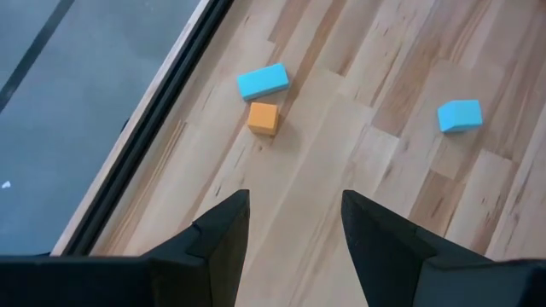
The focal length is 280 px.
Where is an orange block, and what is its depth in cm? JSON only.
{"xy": [263, 117], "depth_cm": 31.9}
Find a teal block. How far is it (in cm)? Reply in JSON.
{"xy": [263, 81], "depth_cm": 34.3}
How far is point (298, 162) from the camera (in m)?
0.34
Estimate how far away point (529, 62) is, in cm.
33.3
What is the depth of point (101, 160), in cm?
129.8
